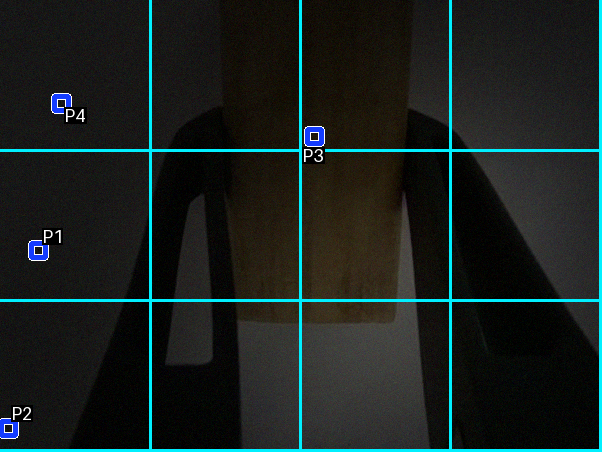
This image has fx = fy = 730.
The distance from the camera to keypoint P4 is 14 centimetres.
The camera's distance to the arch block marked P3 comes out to 11 centimetres.
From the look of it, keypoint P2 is 18 centimetres from the camera.
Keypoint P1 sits 16 centimetres from the camera.
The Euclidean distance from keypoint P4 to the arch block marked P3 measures 6 centimetres.
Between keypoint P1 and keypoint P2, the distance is 5 centimetres.
